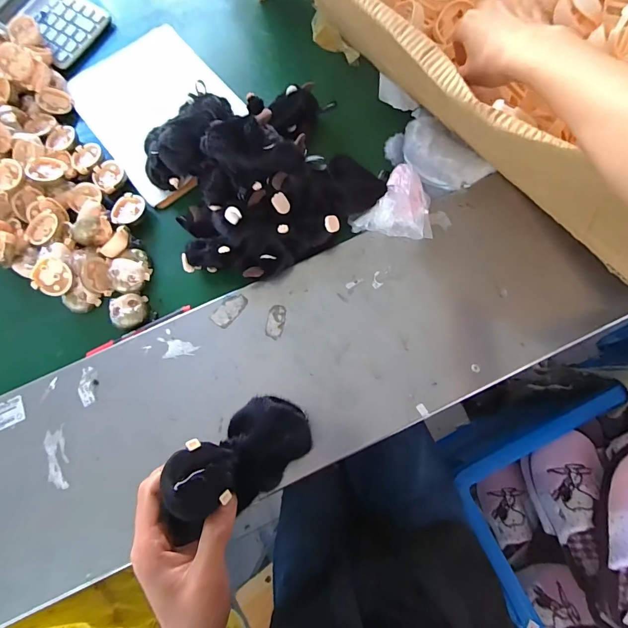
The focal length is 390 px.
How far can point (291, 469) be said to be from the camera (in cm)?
42.5

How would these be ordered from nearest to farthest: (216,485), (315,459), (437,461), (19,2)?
(216,485) → (315,459) → (437,461) → (19,2)

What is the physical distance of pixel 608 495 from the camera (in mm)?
531

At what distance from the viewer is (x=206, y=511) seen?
285 millimetres

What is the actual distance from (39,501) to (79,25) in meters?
0.754

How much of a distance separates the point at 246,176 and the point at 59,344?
33.0 centimetres

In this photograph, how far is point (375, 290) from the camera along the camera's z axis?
1.590 feet

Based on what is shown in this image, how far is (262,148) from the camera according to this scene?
1.513 ft

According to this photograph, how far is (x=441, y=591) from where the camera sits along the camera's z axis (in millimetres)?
460

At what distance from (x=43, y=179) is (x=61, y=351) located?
253mm

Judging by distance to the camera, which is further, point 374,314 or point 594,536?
point 594,536

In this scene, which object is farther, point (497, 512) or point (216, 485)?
point (497, 512)

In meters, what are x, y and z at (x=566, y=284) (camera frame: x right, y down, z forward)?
(0.342, -0.040, 0.524)

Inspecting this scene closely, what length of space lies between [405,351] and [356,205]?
0.199 metres

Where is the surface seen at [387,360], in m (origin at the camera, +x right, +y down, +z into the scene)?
(0.087, 0.055, 0.460)

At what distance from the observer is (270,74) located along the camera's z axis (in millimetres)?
630

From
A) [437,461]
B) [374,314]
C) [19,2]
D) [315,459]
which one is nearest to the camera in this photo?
[315,459]

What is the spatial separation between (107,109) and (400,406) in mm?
647

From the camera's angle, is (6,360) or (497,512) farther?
(497,512)

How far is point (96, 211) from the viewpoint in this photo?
0.531 metres

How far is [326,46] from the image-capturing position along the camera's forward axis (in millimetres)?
616

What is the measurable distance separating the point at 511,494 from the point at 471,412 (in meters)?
0.397

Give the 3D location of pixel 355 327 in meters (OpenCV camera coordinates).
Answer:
(0.051, 0.017, 0.470)
